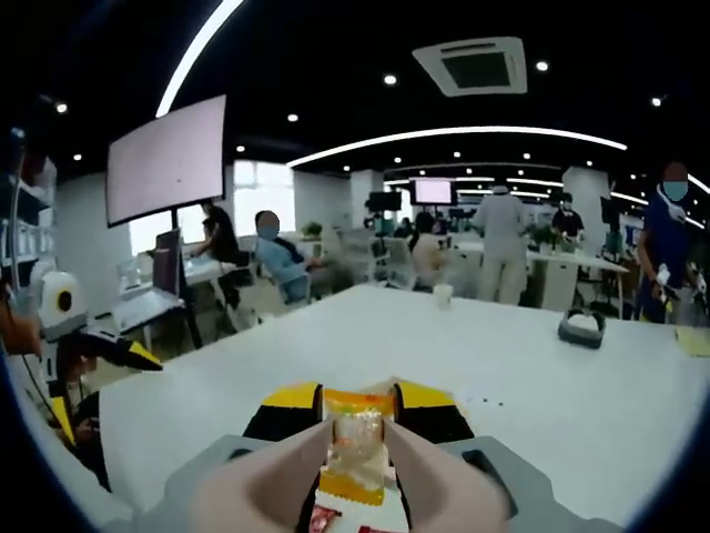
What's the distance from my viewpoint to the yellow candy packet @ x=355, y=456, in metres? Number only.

0.087

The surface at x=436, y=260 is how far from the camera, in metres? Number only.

2.279

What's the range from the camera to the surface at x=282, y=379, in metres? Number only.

0.453

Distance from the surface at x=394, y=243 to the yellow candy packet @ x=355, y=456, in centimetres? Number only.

224.9

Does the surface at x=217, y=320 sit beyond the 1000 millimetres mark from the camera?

Yes.

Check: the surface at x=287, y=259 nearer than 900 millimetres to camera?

No.

